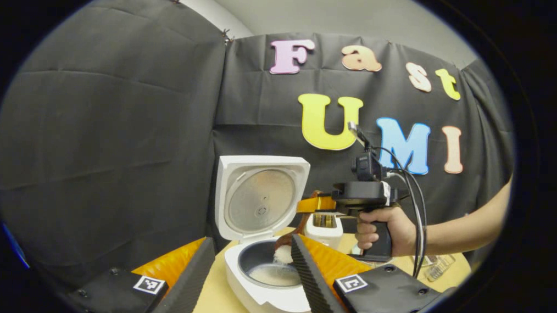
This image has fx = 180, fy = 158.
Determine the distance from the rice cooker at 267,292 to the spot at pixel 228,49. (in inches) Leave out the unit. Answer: 58
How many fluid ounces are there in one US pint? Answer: 16 US fluid ounces.
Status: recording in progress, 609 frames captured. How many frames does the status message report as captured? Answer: 609 frames.
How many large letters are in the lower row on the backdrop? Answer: Three letters.
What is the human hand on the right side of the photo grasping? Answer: The hand is grasping a black handheld device with cables attached.
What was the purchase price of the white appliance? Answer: The photo cannot show that.
